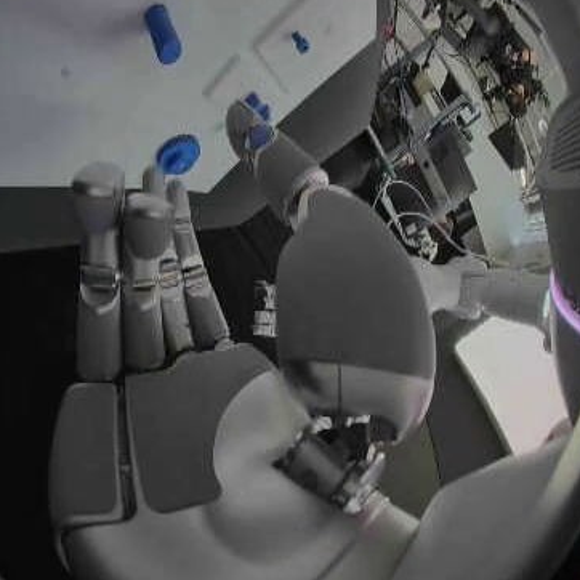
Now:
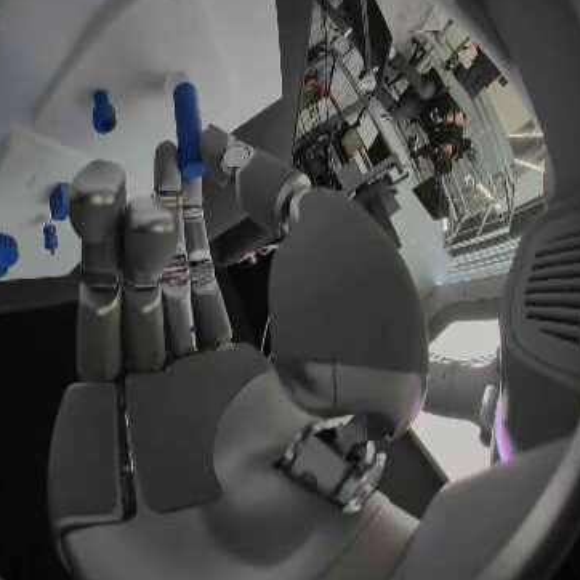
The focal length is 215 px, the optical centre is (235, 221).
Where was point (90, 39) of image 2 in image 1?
[297, 2]
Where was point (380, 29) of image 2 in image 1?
out of view
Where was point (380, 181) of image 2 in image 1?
[453, 122]
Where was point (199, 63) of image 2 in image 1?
[338, 19]
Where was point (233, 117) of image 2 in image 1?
[346, 54]
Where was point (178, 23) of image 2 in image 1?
out of view
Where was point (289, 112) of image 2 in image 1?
[377, 50]
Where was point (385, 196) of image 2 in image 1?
[459, 137]
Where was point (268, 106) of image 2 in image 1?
[366, 46]
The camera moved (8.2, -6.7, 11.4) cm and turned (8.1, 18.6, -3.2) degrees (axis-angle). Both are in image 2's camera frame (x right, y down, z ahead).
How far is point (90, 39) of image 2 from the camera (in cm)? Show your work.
In image 1: (297, 2)
Lens distortion: too large to triangulate
Depth ~ 7.8 cm
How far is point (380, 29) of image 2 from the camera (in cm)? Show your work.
In image 1: out of view, so can't triangulate
Depth ~ 77.9 cm
